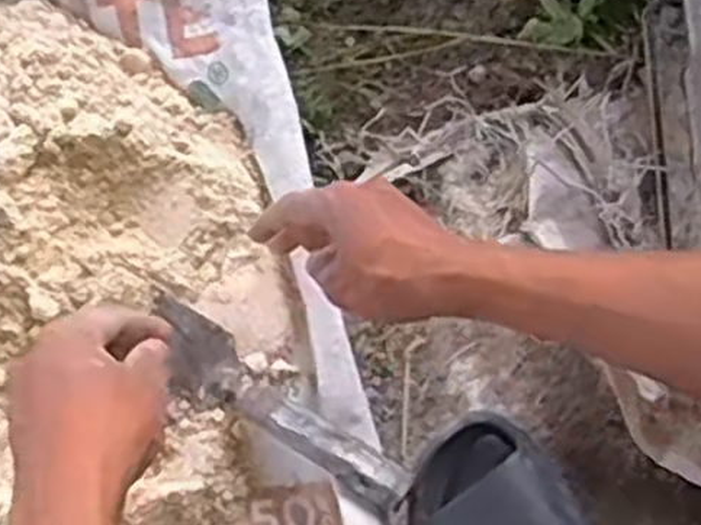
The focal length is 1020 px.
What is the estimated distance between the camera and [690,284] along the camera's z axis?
0.387m

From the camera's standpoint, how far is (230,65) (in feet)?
2.564

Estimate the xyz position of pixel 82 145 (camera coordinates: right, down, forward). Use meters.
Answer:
(-0.198, -0.088, 0.772)

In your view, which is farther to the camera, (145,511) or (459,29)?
(459,29)

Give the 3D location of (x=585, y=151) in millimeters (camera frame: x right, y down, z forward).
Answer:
(176, -83, 747)

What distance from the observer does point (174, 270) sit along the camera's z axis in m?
0.758

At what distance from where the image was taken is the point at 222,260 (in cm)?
76.3

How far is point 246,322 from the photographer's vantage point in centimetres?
75.8

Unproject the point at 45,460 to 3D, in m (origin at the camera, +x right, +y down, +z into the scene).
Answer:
(-0.116, 0.075, 0.411)

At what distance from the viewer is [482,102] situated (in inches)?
30.85

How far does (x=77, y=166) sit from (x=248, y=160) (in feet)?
0.415

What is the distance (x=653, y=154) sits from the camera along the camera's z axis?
741 mm

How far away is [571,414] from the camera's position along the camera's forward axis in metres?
0.724

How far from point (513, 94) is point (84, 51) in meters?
0.339

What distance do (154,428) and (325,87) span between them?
0.419m

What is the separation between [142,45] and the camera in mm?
817

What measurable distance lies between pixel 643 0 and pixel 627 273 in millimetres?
444

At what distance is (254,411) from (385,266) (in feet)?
0.844

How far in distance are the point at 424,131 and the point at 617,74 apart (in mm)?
160
